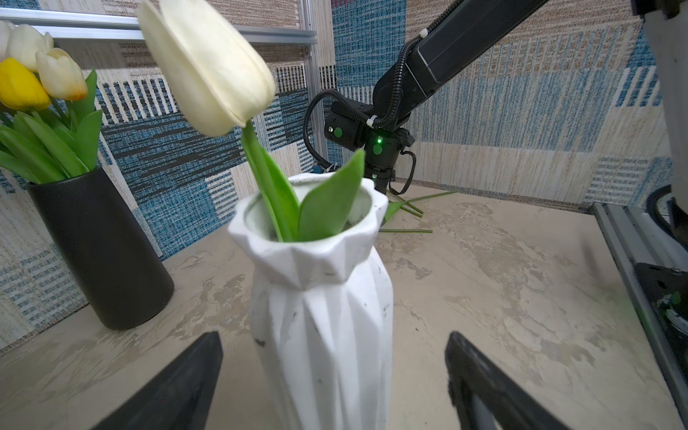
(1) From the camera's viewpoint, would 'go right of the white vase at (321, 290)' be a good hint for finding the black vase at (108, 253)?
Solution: no
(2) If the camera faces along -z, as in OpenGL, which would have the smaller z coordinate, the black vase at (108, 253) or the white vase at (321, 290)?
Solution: the black vase
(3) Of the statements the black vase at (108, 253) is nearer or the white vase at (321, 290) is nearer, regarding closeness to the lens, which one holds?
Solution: the white vase is nearer
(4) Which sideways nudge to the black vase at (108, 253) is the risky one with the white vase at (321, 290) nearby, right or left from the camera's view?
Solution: right
